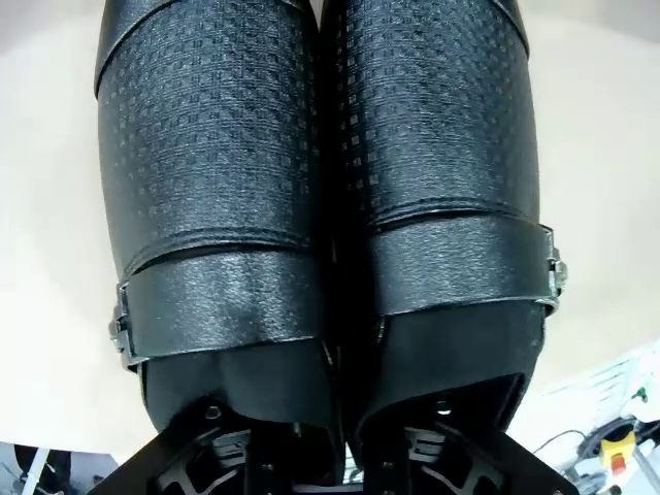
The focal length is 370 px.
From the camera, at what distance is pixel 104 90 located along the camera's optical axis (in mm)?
100

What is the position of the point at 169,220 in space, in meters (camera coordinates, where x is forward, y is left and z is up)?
(0.091, 0.041, 0.009)

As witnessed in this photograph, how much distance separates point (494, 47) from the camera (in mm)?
98

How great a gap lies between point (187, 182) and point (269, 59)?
41mm

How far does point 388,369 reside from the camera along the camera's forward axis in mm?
89

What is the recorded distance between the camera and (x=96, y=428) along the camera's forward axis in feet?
0.690

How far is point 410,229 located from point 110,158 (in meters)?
0.094

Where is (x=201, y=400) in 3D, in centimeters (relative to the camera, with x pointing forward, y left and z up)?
(8.6, 3.2, -3.7)

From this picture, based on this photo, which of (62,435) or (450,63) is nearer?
(450,63)

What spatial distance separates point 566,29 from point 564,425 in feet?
2.145

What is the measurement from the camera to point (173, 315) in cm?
8.4

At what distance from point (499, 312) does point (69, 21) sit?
198mm

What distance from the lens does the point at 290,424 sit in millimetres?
88

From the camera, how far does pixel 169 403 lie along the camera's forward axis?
91mm

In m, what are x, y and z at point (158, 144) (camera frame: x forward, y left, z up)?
(0.092, 0.047, 0.030)

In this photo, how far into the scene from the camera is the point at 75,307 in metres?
0.170

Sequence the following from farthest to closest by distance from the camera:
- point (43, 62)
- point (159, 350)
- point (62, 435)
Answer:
point (62, 435) > point (43, 62) > point (159, 350)

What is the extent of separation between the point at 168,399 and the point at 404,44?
0.120 metres

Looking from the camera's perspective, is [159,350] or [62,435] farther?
[62,435]

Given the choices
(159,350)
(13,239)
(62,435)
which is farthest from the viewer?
(62,435)

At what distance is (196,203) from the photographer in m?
0.089

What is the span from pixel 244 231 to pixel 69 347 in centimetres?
17.4
